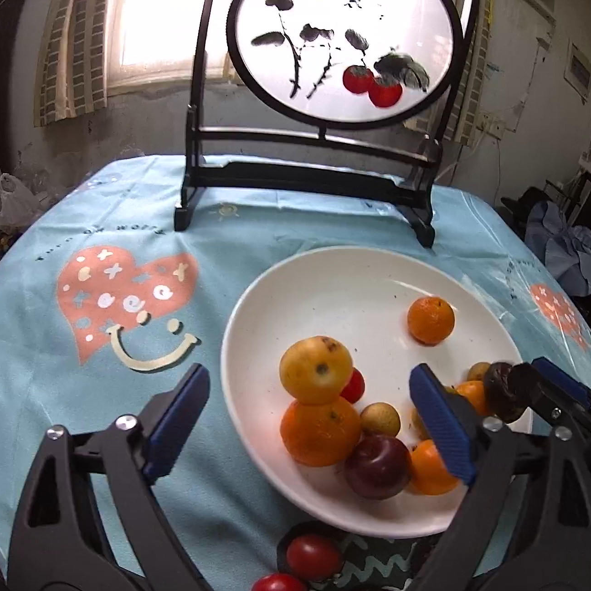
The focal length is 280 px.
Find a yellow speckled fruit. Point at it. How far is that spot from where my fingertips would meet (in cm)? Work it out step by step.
Where the fingertips would meet: at (308, 361), depth ≈ 13.1 cm
Yellow speckled fruit: at (317, 367), depth ≈ 13.3 cm
Ahead = object depth - fingertip depth = 13.3 - 13.1 = 0.2 cm
Right of the fingertips ≈ 0.5 cm
Down from the fingertips ≈ 0.3 cm
Total distance = sqrt(ahead^2 + right^2 + down^2) = sqrt(0.2^2 + 0.5^2 + 0.3^2) = 0.6 cm
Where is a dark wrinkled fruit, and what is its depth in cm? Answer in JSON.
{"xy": [504, 403], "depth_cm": 13.5}
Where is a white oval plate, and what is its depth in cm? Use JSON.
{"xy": [355, 295], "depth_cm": 26.7}
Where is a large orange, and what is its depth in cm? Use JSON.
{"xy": [320, 434], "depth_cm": 13.1}
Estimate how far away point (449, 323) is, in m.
0.223
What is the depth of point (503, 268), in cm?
36.4
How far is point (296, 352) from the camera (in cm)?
13.9
